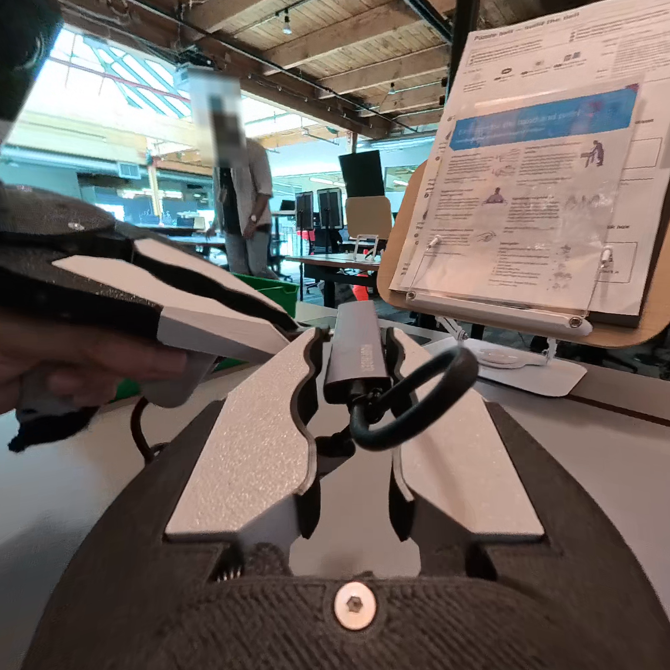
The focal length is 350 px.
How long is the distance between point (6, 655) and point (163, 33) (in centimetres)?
660.6

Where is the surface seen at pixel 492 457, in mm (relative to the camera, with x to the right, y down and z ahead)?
(35, 27, 74)

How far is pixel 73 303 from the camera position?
0.130 meters

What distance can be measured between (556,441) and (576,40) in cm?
52.2

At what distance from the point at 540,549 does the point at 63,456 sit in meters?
0.351

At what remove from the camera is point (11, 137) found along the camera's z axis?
517.6cm

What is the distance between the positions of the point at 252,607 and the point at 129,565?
2.4 cm

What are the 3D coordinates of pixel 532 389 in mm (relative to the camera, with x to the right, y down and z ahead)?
(251, 69, 425)

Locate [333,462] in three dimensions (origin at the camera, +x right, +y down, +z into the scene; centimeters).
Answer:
(0.0, 4.9, 13.0)

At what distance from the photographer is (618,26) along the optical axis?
450mm

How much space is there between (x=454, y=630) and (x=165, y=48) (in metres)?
6.437

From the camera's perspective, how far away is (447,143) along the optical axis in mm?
523

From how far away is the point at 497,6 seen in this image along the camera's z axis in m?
4.258

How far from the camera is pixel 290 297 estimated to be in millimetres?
526

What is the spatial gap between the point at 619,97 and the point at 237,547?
0.574 m

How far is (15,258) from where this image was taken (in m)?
0.130

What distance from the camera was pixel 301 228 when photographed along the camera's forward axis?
3.290m

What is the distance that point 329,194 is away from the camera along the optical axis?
2988mm
